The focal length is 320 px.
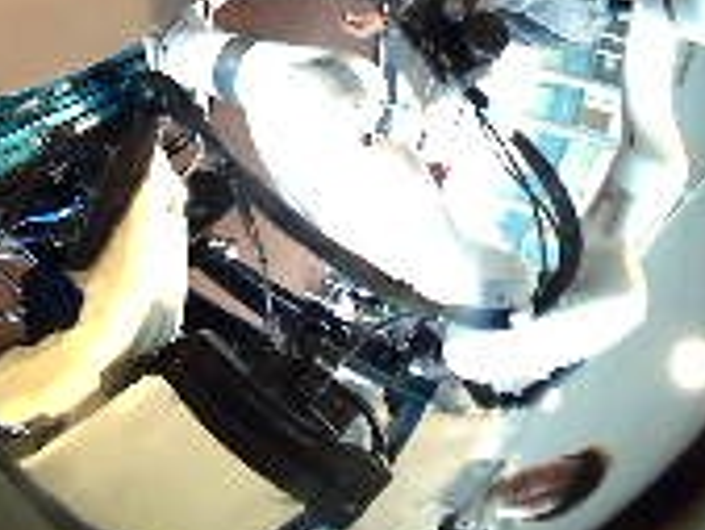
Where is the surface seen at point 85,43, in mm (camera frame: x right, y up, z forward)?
(-259, 178, 182)

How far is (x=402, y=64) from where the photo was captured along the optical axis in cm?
18.9

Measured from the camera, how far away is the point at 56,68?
0.576 ft

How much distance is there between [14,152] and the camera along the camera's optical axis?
9.34 inches

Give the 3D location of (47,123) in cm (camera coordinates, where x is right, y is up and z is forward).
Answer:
(-36.3, 11.6, 25.1)

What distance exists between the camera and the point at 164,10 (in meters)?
0.228

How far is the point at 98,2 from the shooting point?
0.161 m

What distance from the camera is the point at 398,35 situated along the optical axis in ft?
0.563

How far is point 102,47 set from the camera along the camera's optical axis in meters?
0.200

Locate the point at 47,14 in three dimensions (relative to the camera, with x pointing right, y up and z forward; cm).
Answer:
(-26.9, 17.7, 13.1)

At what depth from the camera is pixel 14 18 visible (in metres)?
0.110

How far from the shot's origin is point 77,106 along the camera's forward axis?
0.272 meters
